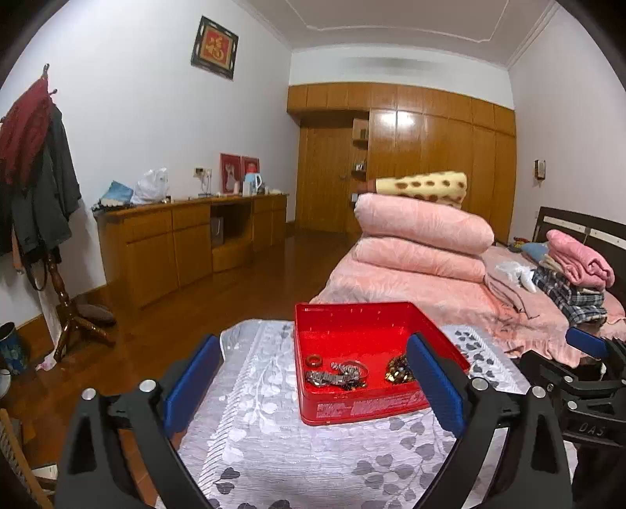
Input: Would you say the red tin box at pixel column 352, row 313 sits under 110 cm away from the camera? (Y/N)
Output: Y.
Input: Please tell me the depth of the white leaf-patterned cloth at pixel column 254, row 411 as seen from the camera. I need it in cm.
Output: About 27 cm.
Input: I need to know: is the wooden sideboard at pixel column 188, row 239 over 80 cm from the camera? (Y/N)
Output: Y.
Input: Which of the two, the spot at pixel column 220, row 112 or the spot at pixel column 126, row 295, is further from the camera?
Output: The spot at pixel column 220, row 112.
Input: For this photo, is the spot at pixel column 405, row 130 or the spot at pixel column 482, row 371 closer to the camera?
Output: The spot at pixel column 482, row 371.
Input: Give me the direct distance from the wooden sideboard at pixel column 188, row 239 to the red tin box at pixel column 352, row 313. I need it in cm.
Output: About 145 cm.
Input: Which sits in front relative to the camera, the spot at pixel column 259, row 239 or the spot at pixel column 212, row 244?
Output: The spot at pixel column 212, row 244.
